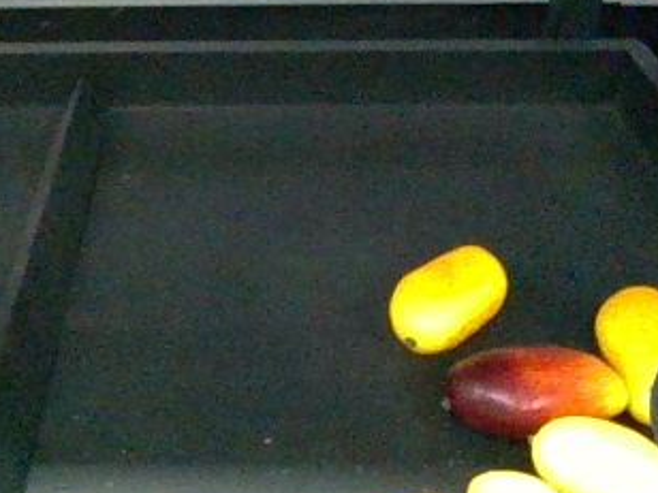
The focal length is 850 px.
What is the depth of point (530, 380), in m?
0.562
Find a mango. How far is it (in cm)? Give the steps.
Position in the image: (453, 293)
Edges: (429, 261), (467, 338)
Size in pixels = √((467 - 429)² + (338 - 261)²) = 86 px
True size ≈ 6.5 cm
Distance = focal length · true size / size in pixels = 850 · 6.5 / 86 = 64.2 cm
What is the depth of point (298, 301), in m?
0.697
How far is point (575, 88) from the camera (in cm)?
93.2
